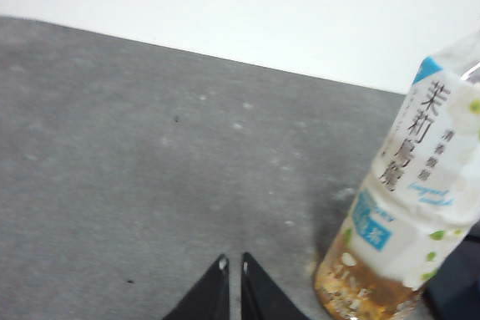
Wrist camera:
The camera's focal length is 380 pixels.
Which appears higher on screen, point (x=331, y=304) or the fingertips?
The fingertips
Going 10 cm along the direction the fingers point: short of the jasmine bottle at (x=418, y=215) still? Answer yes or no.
No
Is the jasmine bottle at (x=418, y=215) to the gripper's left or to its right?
Right
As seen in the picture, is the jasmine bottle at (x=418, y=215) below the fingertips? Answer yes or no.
No
